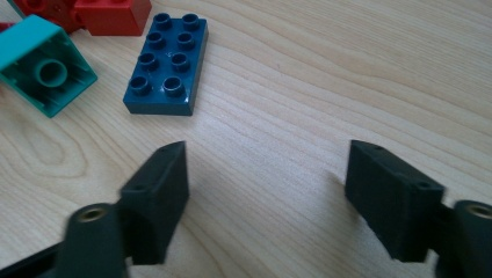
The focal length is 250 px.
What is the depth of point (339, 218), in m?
0.100
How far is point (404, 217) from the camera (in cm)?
6.2
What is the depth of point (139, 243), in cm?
6.4
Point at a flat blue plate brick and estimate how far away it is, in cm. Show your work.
Location: (165, 64)
Opposite edges: (138, 58), (199, 70)
Span in pixels = √((199 - 138)² + (70 - 58)²) = 62 px
True span ≈ 3.1 cm
Depth = focal length × true span / span in pixels = 250 × 3.1 / 62 = 12.5 cm
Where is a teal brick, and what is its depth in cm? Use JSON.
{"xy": [43, 64], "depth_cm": 11.4}
